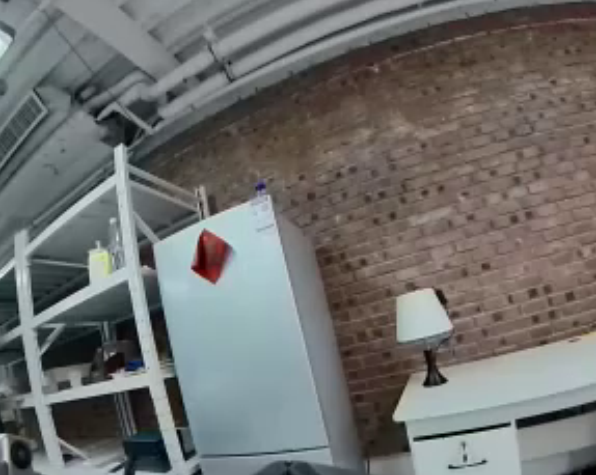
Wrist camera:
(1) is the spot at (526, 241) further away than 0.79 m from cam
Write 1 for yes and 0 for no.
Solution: 1
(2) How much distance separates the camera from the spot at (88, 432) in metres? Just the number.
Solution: 1.87
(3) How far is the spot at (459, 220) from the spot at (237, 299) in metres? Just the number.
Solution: 1.13
